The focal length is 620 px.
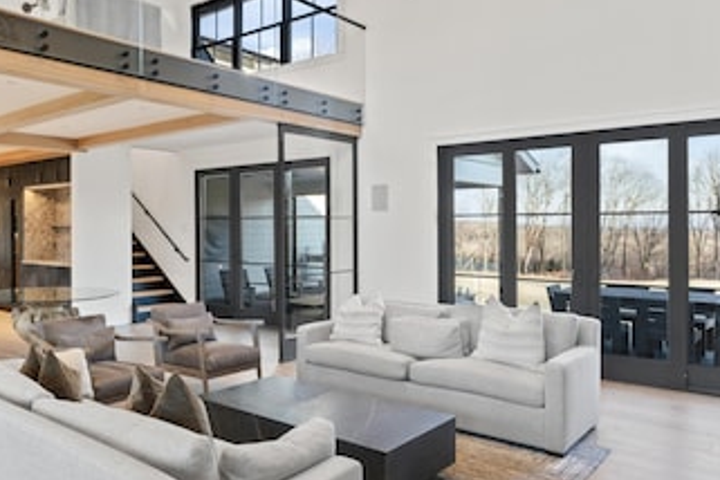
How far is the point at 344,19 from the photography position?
759 centimetres

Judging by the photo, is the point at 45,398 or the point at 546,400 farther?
the point at 546,400

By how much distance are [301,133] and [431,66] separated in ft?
5.59

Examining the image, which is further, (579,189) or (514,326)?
(579,189)

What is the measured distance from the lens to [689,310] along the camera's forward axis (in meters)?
6.41

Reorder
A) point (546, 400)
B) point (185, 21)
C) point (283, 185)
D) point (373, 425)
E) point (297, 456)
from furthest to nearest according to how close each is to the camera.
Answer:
point (185, 21)
point (283, 185)
point (546, 400)
point (373, 425)
point (297, 456)

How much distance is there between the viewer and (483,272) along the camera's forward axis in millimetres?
7287

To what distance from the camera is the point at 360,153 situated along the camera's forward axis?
7.93 metres

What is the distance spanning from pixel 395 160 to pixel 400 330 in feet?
9.72

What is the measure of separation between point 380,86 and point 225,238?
3572mm

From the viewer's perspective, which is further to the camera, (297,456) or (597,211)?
(597,211)

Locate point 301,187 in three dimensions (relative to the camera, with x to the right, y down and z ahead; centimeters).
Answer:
(-76, -66, 764)

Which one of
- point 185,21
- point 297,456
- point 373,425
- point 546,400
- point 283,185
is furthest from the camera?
point 185,21

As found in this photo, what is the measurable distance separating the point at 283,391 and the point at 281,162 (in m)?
3.11

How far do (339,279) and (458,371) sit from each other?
10.7 ft

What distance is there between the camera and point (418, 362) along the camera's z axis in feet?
16.0

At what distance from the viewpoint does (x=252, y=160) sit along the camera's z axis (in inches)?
361

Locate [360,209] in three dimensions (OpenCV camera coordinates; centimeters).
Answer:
(-6, -39, 798)

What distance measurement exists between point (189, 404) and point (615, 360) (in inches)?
212

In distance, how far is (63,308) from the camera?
6.31m

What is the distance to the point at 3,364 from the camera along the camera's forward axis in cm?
283

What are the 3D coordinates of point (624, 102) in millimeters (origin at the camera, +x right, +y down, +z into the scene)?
(2402, -1327, 6478)

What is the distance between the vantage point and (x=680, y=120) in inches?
247
